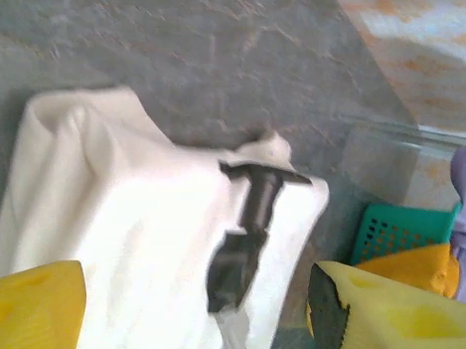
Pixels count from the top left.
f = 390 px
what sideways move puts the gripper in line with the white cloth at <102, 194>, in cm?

Roughly 3.7 cm left.

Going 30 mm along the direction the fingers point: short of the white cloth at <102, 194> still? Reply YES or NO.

YES

